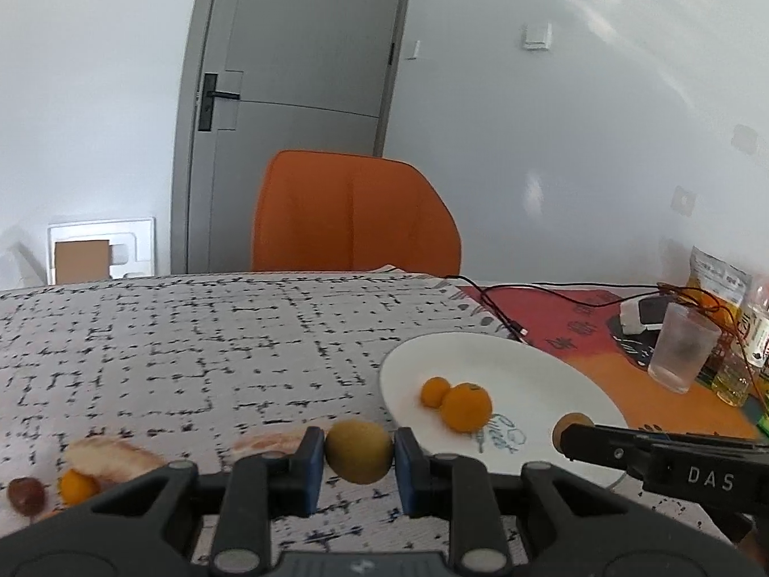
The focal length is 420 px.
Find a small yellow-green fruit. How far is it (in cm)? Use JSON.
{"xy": [357, 446], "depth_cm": 13.4}
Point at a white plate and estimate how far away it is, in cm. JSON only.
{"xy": [530, 387], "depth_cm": 36.2}
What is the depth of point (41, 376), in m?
0.275
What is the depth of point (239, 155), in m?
1.511
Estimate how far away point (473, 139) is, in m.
1.209
